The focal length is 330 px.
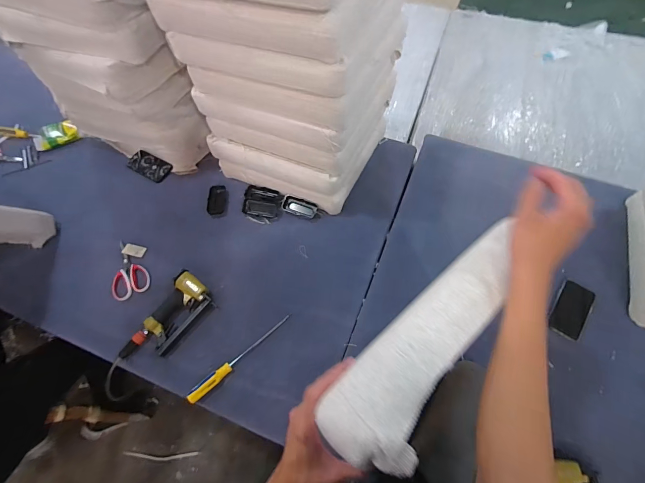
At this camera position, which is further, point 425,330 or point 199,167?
point 199,167

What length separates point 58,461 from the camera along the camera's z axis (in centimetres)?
151.2

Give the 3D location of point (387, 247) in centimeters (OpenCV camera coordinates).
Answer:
(20.2, 1.8, 100.6)

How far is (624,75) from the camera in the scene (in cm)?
167.4

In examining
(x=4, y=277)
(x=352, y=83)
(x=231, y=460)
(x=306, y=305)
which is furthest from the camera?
(x=231, y=460)

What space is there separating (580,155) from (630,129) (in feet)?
0.983

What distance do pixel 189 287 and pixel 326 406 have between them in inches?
26.09

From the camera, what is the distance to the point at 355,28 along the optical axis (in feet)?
2.144

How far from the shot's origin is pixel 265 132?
0.962 m

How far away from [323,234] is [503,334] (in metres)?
0.650

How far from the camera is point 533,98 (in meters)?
1.570

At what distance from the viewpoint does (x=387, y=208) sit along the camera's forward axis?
1078 millimetres

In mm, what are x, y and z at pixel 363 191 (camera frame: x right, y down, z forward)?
(137, -167, 1095)

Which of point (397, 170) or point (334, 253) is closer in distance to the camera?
point (334, 253)

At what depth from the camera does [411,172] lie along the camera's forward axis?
1.173 m

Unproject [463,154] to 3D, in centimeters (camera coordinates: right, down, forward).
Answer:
(52.9, -32.6, 122.1)

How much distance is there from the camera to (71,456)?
1514 mm

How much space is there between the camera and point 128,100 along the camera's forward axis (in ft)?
3.093

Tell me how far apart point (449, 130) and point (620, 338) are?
0.988m

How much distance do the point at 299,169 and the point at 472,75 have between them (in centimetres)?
128.7

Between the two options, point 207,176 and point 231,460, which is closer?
point 207,176

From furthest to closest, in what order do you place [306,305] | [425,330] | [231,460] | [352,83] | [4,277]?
[231,460]
[4,277]
[306,305]
[352,83]
[425,330]

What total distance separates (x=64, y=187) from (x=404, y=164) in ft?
4.091
